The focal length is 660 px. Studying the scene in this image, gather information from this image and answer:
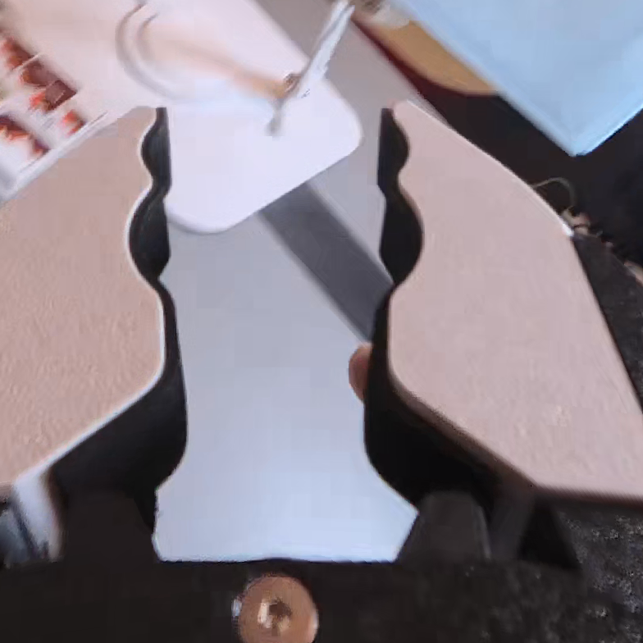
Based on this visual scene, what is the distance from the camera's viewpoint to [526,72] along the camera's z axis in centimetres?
24.5

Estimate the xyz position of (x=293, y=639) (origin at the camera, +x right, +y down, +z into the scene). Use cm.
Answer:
(-0.2, 2.3, 5.9)

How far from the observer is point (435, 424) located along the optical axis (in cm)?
7.3

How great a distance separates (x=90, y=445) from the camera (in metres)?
0.070

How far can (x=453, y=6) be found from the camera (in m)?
0.239

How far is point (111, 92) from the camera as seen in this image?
0.357 metres

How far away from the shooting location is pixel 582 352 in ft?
0.264

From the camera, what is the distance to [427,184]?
0.335 feet

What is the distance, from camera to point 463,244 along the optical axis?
0.092m

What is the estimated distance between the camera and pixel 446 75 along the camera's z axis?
26.8 cm
